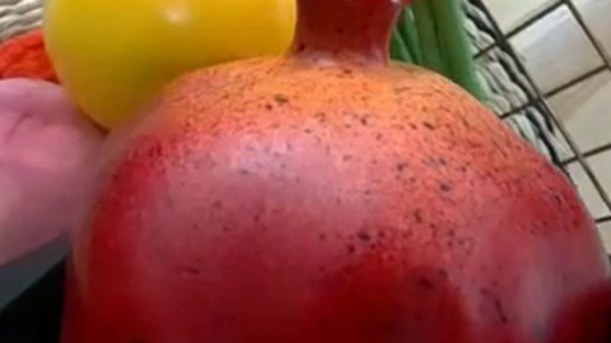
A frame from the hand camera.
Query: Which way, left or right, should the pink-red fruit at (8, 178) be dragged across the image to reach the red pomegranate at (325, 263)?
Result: Right.
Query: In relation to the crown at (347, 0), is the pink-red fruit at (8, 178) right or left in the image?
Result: Left.
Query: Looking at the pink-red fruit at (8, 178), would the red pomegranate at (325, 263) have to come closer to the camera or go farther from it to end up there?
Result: Farther.
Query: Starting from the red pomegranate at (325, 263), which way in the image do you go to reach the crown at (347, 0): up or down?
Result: Up.
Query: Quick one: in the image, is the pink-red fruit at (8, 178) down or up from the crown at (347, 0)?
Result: Down.
